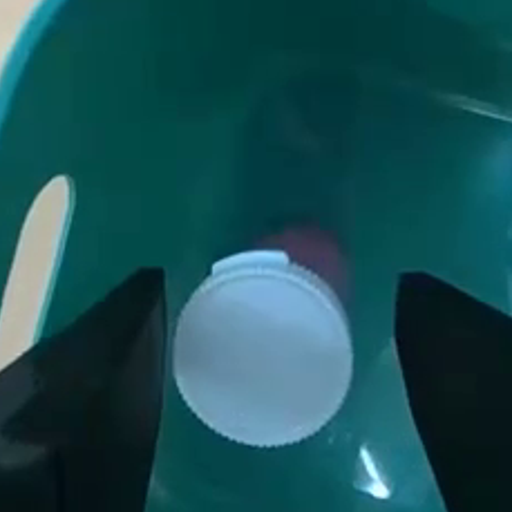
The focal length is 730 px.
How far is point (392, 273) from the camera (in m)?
0.160
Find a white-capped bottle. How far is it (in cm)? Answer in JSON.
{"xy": [260, 352], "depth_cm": 10.3}
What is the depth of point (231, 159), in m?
0.163
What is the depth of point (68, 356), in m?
0.076
